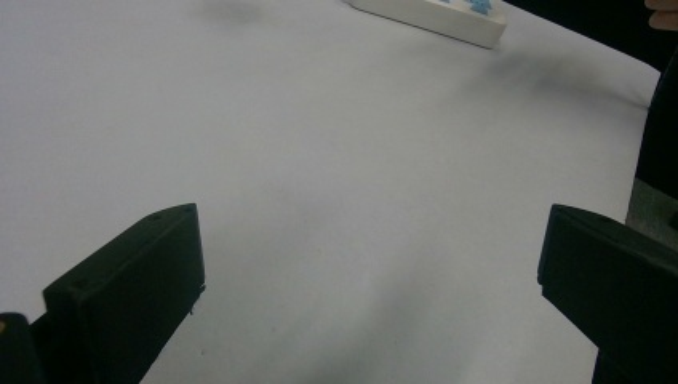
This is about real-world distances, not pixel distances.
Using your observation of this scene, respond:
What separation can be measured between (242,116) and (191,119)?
3.0cm

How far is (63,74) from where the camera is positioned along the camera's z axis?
210 millimetres

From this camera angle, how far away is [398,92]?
0.28 metres

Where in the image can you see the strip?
(435, 15)

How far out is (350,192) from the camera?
0.20m

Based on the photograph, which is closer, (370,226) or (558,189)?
(370,226)

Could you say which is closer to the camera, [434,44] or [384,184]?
[384,184]

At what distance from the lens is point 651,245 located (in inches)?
2.53

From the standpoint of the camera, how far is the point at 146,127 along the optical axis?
19.7cm

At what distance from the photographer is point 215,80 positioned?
23.7cm

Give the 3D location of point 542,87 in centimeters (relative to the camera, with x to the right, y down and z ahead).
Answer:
(20.3, -10.5, 34.4)

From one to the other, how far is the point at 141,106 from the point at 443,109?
21.4 centimetres

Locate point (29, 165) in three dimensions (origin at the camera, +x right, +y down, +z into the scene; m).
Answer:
(-0.149, -0.013, 0.165)

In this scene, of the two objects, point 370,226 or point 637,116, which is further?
point 637,116

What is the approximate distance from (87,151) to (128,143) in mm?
19

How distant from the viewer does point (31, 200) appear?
0.15m

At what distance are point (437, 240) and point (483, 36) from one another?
0.28 metres

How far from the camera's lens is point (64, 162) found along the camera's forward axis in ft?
0.56
